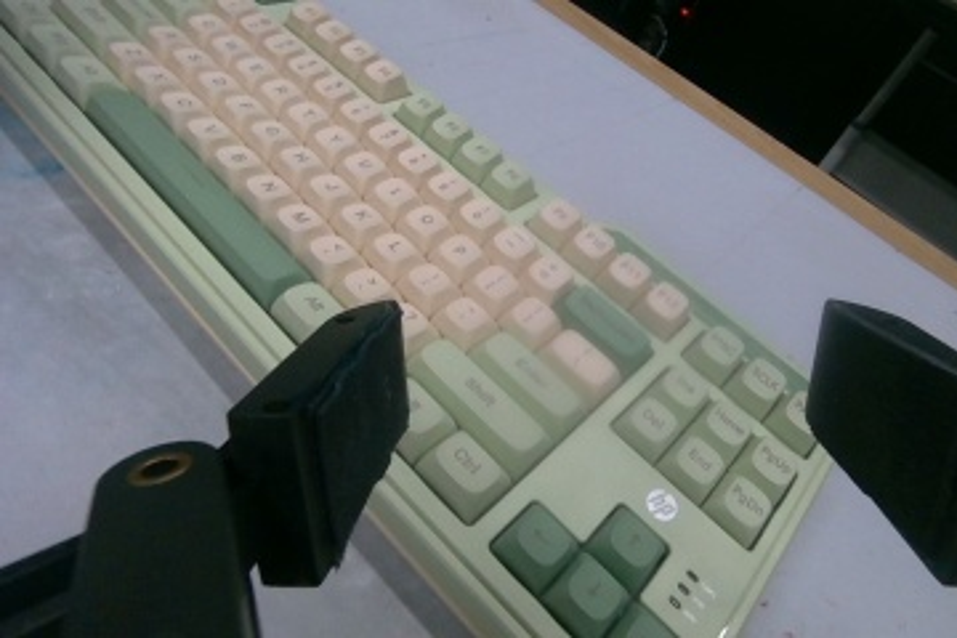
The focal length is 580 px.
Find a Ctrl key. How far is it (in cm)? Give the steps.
Location: (466, 479)
Opposite edges: (436, 449), (491, 504)
Size in pixels = √((491 − 436)² + (504 − 449)²) = 78 px
Physical size ≈ 2.2 cm
Depth = focal length × physical size / size in pixels = 580 × 2.2 / 78 = 16.4 cm
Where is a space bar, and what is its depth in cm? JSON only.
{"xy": [251, 256], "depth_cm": 18.6}
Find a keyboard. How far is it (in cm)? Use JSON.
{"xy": [594, 495], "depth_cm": 17.5}
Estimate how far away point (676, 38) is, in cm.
178.8
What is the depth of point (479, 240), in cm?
22.4
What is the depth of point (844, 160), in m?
1.55
